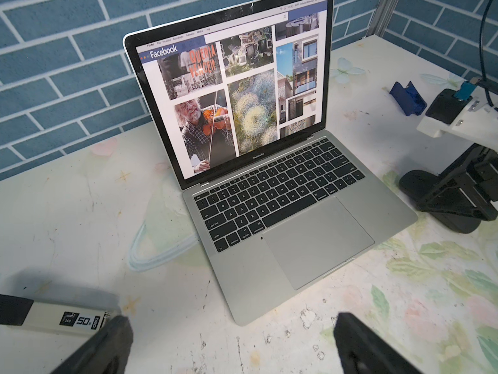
**Question:** How far sideways must you move the gripper to be aligned with the slim silver-grey laptop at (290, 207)? [centimetres]
**Answer:** 9.1 right

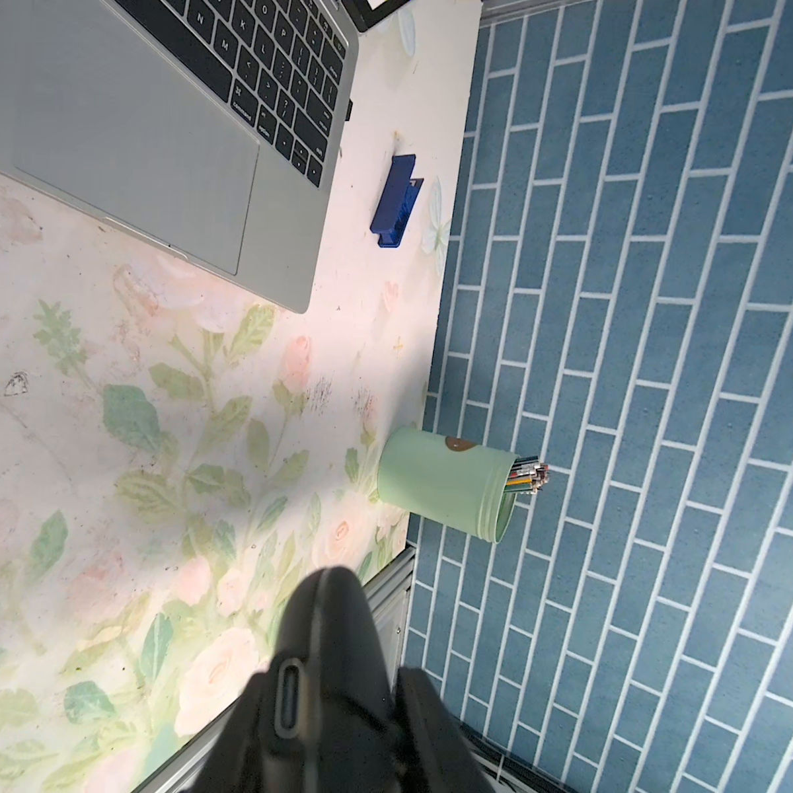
**Question:** How far sideways must you move the gripper to be aligned with the silver-grey laptop? [centimetres]
**Answer:** 9.5 left

